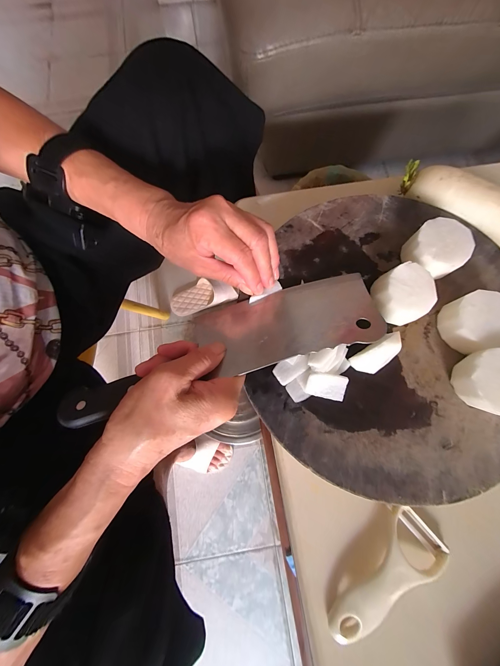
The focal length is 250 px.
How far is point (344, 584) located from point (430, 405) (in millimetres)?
182

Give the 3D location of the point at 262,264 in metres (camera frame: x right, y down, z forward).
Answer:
(0.011, -0.062, 0.230)

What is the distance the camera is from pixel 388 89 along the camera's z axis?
0.639m

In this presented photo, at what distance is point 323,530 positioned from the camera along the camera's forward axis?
0.238m

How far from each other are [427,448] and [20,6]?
88.68 inches

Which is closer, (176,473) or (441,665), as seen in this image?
(441,665)

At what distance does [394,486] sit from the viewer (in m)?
0.212

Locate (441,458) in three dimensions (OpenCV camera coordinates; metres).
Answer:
(0.167, 0.109, 0.219)

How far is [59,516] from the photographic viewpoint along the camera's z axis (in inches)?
6.08

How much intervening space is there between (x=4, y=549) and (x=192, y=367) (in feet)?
0.534

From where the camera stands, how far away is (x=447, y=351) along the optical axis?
9.57 inches

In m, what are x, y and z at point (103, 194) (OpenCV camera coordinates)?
(-0.138, -0.129, 0.235)

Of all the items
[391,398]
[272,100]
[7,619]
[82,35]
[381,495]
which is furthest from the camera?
[82,35]

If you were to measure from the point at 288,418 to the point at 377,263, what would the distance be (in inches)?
7.34

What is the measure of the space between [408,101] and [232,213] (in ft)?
2.790

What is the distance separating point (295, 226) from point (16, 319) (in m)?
0.318

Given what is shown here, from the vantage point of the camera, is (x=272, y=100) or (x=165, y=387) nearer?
(x=165, y=387)

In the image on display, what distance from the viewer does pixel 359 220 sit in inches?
10.97

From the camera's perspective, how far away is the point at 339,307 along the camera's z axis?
0.756 ft

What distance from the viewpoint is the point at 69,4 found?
1.186 metres

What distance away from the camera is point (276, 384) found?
0.233m

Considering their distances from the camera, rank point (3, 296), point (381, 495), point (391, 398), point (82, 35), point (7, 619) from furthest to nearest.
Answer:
point (82, 35) > point (3, 296) > point (391, 398) > point (381, 495) > point (7, 619)

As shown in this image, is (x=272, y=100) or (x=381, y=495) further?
(x=272, y=100)
